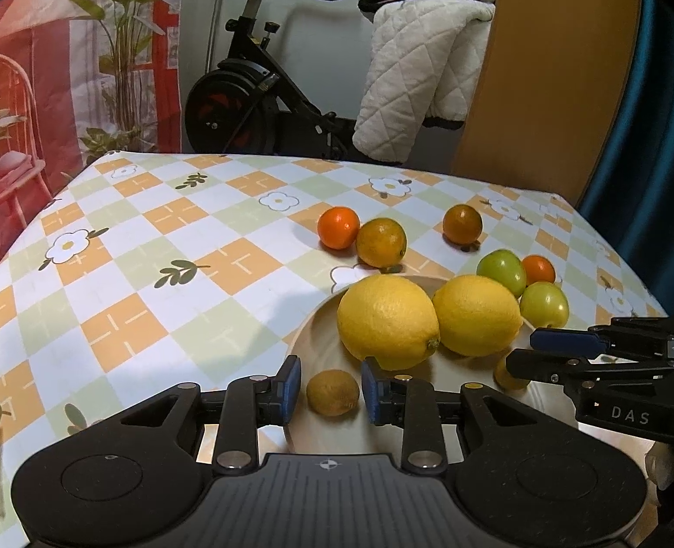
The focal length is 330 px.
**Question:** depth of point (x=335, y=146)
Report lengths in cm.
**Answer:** 102.5 centimetres

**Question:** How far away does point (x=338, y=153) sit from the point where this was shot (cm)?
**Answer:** 104.5 centimetres

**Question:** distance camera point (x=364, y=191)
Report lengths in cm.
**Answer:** 39.8 centimetres

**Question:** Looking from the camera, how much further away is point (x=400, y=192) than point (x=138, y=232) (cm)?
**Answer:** 13.5 centimetres

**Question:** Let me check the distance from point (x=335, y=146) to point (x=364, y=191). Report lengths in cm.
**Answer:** 70.4 centimetres

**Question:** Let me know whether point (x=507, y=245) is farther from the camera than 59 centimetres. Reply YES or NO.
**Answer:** NO

